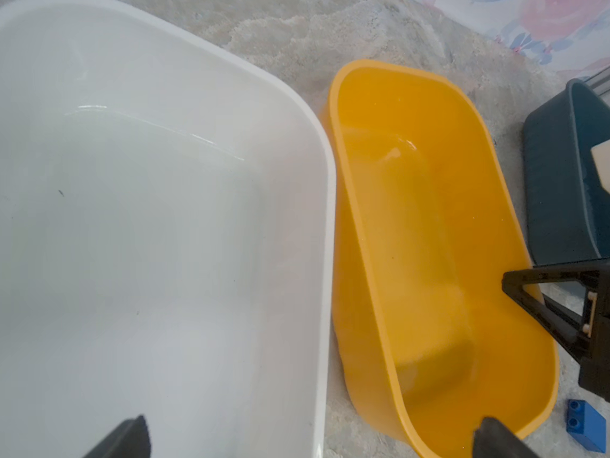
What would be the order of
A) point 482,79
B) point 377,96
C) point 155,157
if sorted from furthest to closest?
1. point 482,79
2. point 377,96
3. point 155,157

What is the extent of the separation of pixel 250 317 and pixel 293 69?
0.634ft

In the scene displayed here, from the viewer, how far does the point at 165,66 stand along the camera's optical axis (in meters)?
0.199

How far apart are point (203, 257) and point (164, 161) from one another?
0.198 ft

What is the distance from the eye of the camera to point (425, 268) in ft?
0.996

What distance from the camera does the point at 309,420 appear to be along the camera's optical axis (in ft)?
0.531

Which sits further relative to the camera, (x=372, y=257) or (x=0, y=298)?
(x=372, y=257)

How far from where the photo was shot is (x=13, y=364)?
0.165 metres

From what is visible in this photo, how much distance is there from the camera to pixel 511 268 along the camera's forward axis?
27.9cm

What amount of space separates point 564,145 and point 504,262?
0.190m

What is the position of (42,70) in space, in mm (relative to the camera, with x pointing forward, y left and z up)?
(186, 134, 76)

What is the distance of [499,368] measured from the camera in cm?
27.7

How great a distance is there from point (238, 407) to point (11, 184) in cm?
15.9

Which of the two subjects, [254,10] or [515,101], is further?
[515,101]

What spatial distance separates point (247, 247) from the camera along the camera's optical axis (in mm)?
232

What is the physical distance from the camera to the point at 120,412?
17.8 centimetres

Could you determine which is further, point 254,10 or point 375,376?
point 254,10

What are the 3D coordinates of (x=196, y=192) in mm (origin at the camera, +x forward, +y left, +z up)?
(224, 67, 21)

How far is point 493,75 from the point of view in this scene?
472 mm

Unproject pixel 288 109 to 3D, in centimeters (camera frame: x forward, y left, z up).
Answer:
(20.8, 0.9, 6.4)

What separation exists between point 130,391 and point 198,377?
3.3 centimetres

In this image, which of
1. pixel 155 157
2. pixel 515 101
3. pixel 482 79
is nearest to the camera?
pixel 155 157

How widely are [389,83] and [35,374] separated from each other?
27.1 cm
